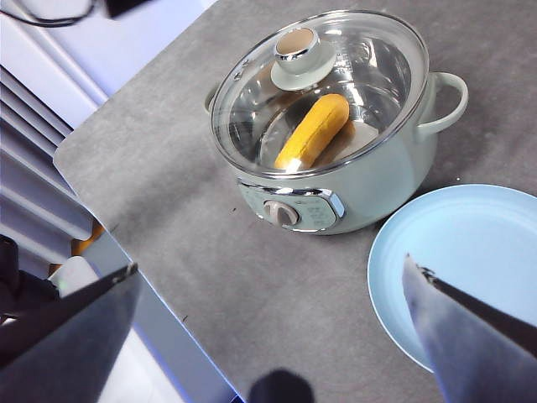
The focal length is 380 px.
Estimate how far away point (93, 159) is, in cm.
72.3
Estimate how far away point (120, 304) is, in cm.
11.2
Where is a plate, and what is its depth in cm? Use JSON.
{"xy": [470, 261], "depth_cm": 38.2}
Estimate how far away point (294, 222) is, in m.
0.398
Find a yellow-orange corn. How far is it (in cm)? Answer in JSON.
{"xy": [312, 131], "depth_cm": 44.1}
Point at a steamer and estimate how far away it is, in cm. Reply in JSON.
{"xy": [394, 180], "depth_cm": 38.0}
